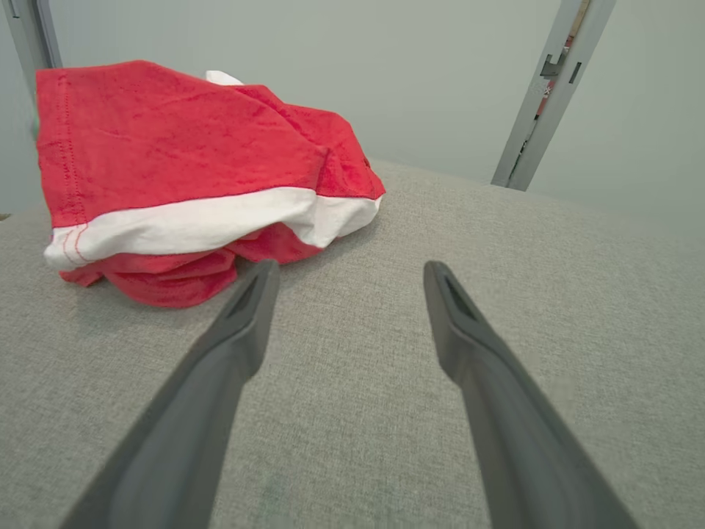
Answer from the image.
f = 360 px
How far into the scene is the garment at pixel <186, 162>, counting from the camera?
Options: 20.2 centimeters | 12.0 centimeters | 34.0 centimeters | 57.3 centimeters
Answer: 20.2 centimeters
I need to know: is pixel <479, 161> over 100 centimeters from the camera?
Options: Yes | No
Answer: No
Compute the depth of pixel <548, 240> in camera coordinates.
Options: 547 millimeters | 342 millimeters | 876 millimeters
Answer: 342 millimeters
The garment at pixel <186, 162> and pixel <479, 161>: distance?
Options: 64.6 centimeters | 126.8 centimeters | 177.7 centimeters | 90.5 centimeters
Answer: 64.6 centimeters
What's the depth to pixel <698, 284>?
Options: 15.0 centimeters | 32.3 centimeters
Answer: 32.3 centimeters
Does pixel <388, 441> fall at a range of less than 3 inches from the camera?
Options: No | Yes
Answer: No
